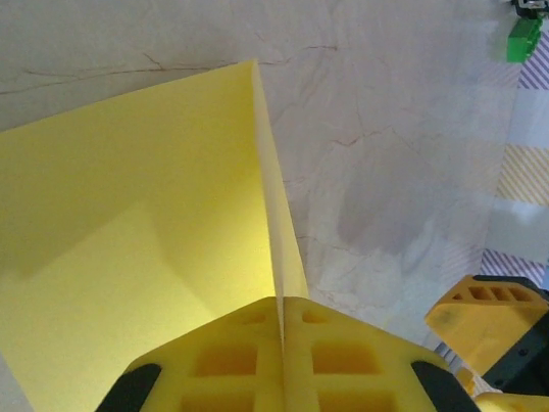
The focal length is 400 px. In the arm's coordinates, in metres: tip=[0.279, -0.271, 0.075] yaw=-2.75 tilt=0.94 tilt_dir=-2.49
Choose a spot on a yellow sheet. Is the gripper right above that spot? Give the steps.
Yellow sheet: pixel (118, 215)
Where the gripper would land: (141, 255)
Error right in the image: about -0.006 m
Error up in the image: about 0.014 m
Image right, in the arm's axes = (cos(yaw), sin(yaw)) = (cos(-2.75), sin(-2.75)) = (-0.924, -0.382)
Image up, in the arm's axes = (-sin(yaw), cos(yaw)) = (0.382, -0.924)
Move = error right * image right + error up * image up = -0.006 * (-0.924, -0.382) + 0.014 * (0.382, -0.924) = (0.011, -0.011) m
Goal = tip + move = (0.279, -0.271) + (0.011, -0.011) = (0.290, -0.282) m
Length of the move = sqrt(0.011^2 + (-0.011)^2) = 0.016 m
Lined up (within 0.02 m)? 0.016 < 0.02, so yes
